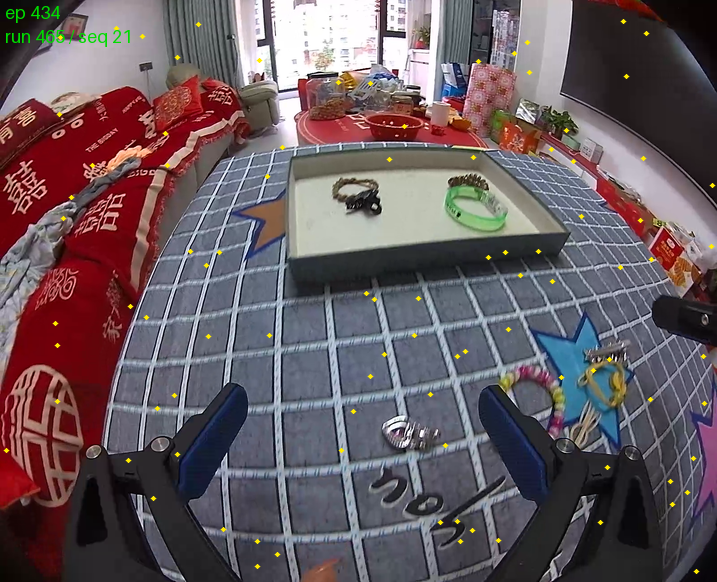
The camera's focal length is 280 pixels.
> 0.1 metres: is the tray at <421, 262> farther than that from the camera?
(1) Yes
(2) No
1
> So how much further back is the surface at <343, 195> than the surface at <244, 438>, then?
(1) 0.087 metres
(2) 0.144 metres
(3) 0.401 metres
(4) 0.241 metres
2
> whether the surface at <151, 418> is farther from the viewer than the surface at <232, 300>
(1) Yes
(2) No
2
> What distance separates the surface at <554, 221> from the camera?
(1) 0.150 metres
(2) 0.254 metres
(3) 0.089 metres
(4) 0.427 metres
2
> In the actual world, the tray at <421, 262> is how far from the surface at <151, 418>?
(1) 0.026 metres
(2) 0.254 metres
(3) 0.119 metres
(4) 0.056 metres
2
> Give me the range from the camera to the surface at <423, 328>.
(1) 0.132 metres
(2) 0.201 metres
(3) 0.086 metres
2
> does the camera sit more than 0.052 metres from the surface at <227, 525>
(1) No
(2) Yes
2
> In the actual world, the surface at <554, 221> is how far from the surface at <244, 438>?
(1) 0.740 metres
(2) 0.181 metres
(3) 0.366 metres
3
